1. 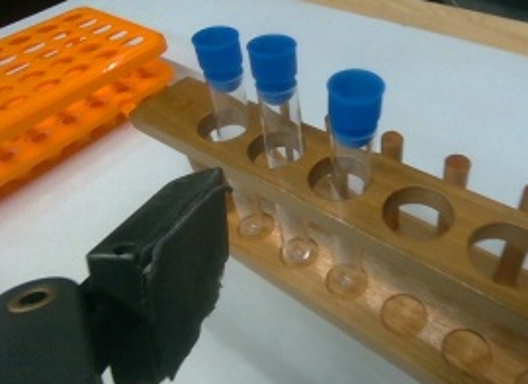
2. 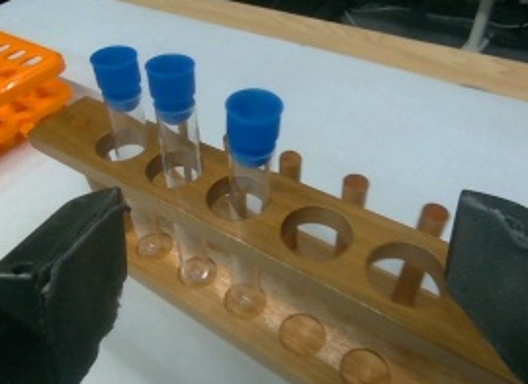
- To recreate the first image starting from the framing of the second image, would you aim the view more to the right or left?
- left
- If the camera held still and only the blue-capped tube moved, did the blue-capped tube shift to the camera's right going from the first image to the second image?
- no
